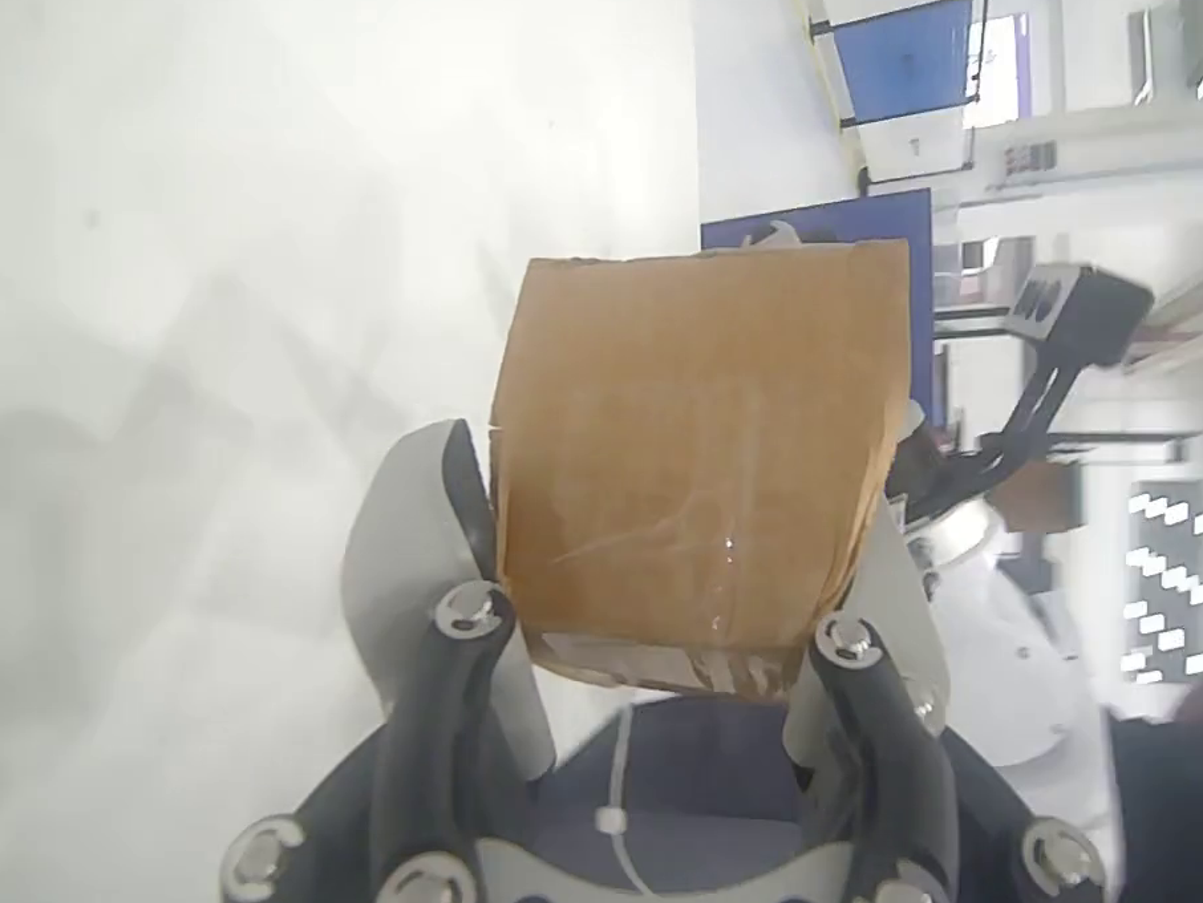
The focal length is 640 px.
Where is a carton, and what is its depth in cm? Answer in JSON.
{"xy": [697, 465], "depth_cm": 11.2}
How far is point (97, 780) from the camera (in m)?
0.14
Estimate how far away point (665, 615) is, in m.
0.11
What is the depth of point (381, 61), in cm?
22.6
